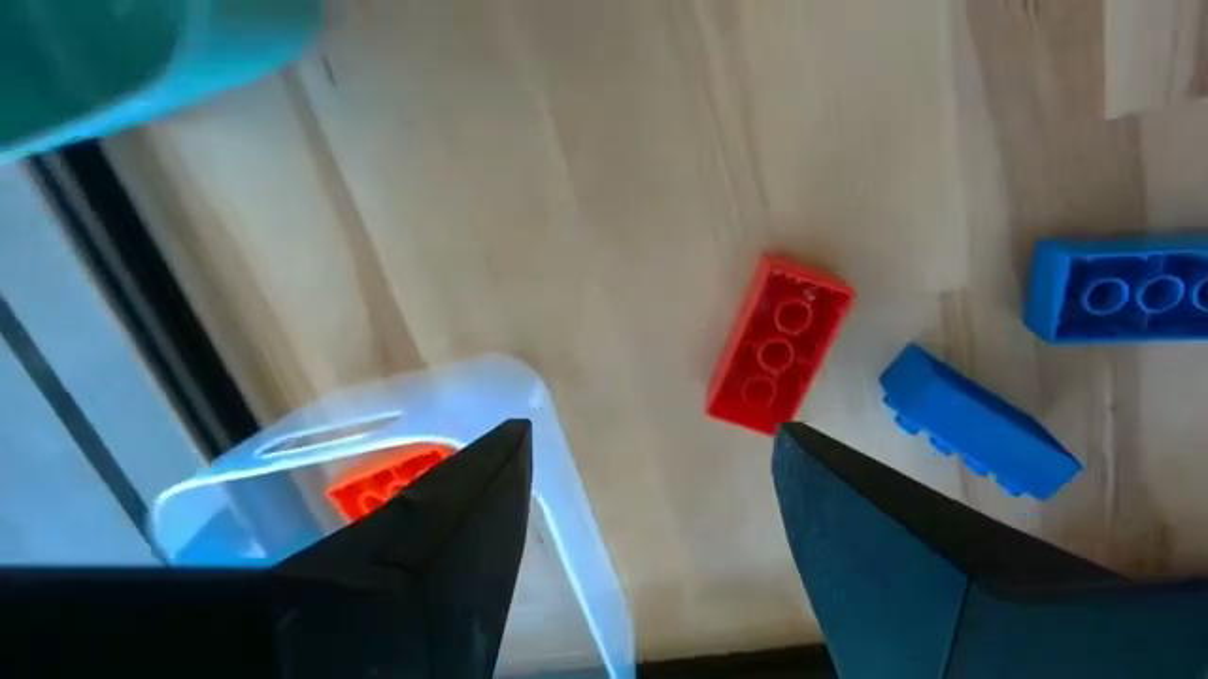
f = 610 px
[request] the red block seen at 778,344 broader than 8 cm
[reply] No
